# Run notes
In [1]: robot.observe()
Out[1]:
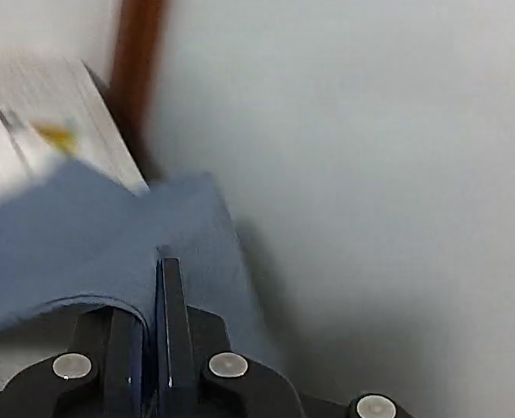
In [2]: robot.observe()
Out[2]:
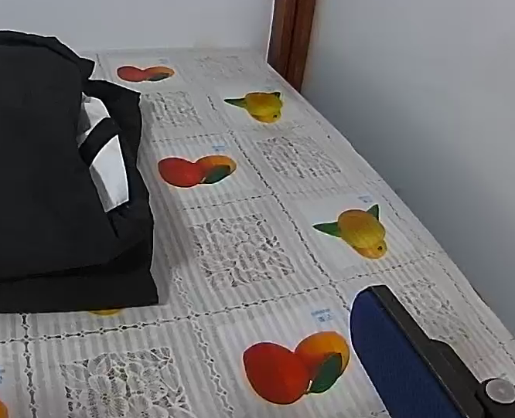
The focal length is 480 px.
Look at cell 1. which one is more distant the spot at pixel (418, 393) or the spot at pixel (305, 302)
The more distant is the spot at pixel (305, 302).
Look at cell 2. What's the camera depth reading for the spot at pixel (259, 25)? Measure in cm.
It's roughly 80.8cm from the lens.
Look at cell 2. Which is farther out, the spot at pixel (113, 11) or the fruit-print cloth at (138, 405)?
The spot at pixel (113, 11), by depth.
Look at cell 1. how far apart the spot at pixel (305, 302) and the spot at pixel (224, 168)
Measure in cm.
Looks like 16.7cm.
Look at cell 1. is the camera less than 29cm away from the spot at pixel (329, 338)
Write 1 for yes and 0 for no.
0
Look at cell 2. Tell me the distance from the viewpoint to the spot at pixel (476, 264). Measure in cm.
56.8cm or so.
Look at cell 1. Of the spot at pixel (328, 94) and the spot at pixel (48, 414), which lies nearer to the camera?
The spot at pixel (48, 414) is in front.
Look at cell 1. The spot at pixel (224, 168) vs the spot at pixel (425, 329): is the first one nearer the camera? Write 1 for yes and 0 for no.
0
